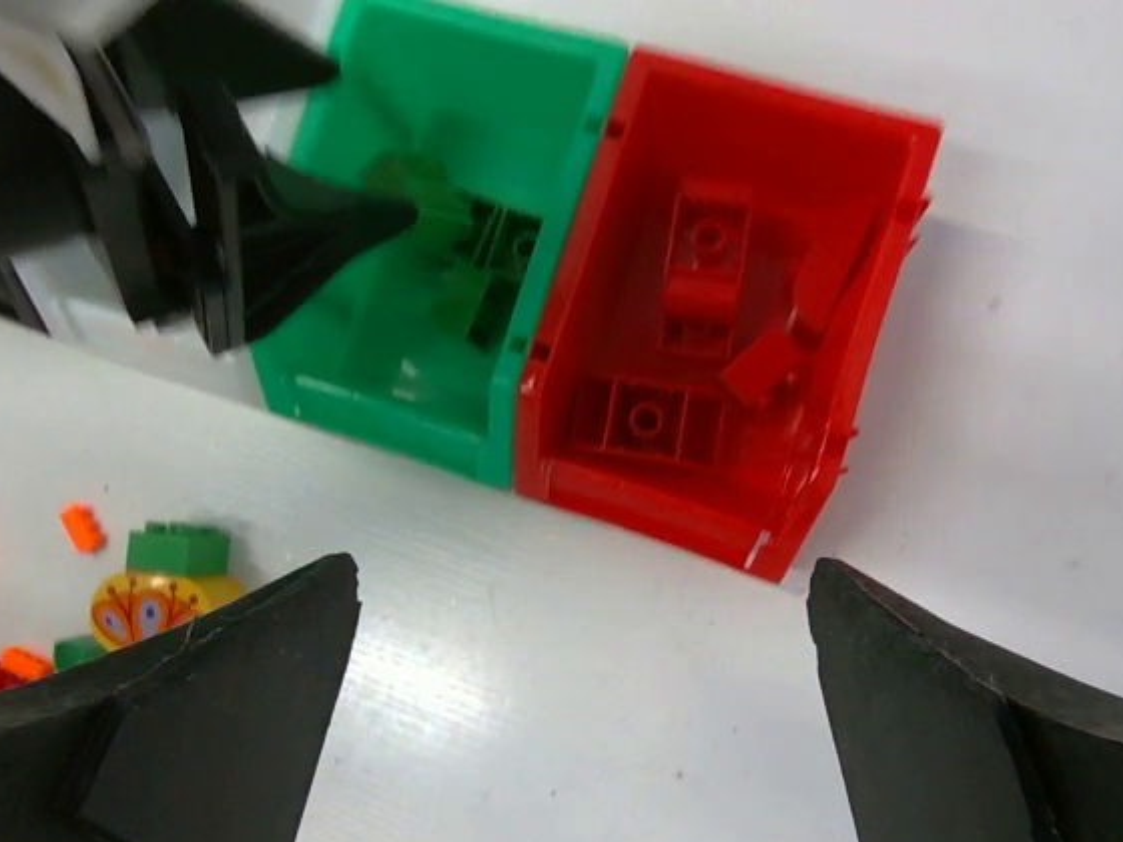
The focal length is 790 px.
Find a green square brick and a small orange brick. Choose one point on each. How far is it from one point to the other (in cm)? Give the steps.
Green square brick: at (175, 550), depth ≈ 36.2 cm
Small orange brick: at (85, 532), depth ≈ 39.7 cm
Difference across the image ≈ 6.6 cm
Depth difference = 39.7 − 36.2 = 3.5 cm
Straight-line distance = √(difference across the image² + depth difference²) = √(6.6² + 3.5²) = 7.5 cm
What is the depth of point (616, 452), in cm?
32.4
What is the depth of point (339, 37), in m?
0.314
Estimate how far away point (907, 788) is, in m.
0.100
